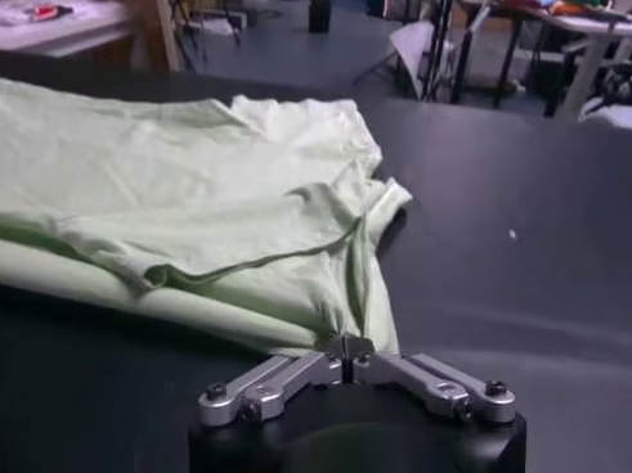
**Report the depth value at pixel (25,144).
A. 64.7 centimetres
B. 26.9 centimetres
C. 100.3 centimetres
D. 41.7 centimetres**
D

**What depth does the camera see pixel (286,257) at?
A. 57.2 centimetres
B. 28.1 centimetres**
B

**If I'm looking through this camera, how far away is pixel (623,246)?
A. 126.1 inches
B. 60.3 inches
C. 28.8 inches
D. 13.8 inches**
D

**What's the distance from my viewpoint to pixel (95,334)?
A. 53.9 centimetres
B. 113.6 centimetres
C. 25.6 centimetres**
C

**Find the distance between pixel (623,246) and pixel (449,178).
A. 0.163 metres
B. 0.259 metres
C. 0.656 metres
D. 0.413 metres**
A

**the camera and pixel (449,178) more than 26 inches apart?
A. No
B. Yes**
A

